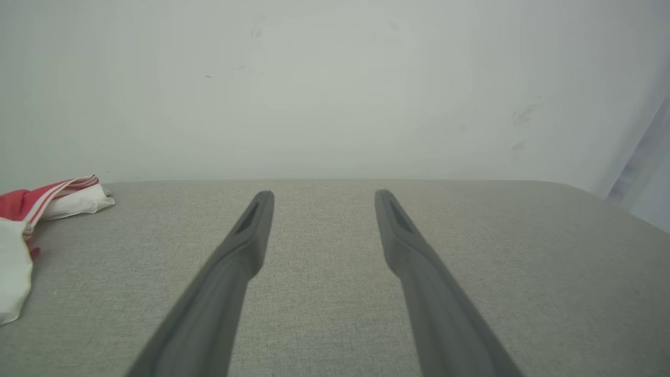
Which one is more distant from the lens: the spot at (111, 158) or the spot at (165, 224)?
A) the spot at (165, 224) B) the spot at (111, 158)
B

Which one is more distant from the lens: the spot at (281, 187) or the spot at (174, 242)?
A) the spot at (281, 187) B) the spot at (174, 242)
A

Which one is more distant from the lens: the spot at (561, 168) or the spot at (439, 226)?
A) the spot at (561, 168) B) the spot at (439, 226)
A

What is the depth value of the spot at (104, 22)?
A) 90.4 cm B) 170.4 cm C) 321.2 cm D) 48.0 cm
D

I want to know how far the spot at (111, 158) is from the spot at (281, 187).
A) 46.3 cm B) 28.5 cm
A

